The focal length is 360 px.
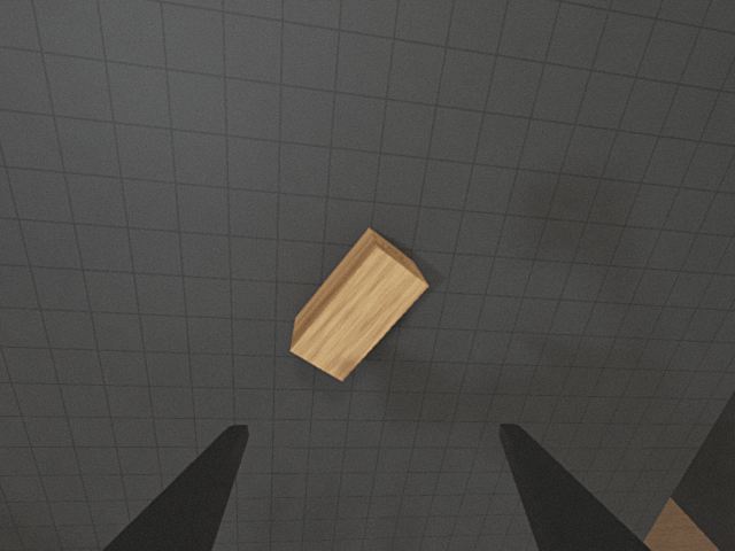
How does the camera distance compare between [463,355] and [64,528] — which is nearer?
[463,355]

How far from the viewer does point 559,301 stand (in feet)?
0.736

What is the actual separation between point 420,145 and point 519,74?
0.056 metres

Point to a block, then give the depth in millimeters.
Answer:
[356,305], 172 millimeters

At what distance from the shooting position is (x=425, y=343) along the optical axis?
226 mm

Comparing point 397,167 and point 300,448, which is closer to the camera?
point 397,167

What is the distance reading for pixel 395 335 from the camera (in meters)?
0.222

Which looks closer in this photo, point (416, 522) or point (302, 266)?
point (302, 266)

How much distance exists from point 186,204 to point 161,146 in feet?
0.093

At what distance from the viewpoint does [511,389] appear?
0.248 m

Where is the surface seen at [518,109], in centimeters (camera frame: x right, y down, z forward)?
(7.5, -8.2, 17.9)

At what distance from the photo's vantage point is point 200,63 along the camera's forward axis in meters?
0.159

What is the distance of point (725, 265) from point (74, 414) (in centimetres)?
41.2

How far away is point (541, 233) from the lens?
0.675ft

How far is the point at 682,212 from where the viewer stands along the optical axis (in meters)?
0.210

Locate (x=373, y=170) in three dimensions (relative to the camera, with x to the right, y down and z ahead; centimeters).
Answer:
(0.3, -5.3, 18.3)

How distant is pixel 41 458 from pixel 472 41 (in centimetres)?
34.4

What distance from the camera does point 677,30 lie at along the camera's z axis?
17.3 centimetres
